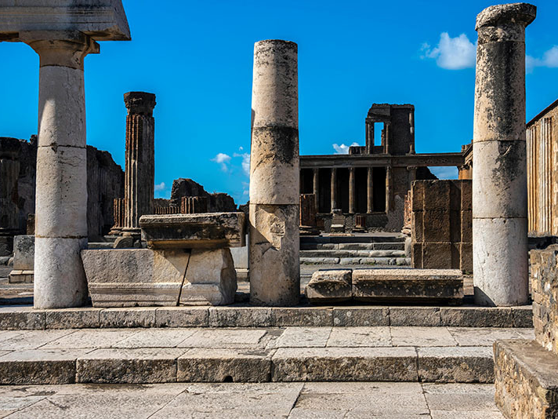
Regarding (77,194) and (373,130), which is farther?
(373,130)

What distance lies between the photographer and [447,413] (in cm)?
449

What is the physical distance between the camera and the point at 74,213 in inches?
323

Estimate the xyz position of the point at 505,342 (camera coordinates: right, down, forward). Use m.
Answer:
(1.74, 1.02, 4.61)

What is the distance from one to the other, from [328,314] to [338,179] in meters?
41.2

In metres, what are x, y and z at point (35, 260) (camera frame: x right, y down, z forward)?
(-3.29, 0.70, 8.26)

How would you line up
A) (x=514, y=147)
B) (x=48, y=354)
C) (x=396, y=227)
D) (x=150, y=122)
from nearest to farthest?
1. (x=48, y=354)
2. (x=514, y=147)
3. (x=150, y=122)
4. (x=396, y=227)

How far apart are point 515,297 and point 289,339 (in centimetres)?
292

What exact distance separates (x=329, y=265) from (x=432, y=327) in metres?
8.35

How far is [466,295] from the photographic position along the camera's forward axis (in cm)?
835

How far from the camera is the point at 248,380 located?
572cm

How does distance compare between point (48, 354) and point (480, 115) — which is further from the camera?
point (480, 115)

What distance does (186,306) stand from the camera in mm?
7780

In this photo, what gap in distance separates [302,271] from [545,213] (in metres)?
11.4

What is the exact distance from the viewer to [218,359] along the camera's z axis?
578 cm

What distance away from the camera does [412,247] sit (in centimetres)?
1154

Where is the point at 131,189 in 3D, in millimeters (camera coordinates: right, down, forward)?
(-4858, -657, 19996)

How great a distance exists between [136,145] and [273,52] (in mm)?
12839

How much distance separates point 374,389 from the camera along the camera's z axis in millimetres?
5339

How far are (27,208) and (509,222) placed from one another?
995 inches

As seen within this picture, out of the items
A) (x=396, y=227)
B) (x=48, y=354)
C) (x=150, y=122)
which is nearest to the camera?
(x=48, y=354)

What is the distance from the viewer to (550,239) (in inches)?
543

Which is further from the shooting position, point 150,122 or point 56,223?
point 150,122
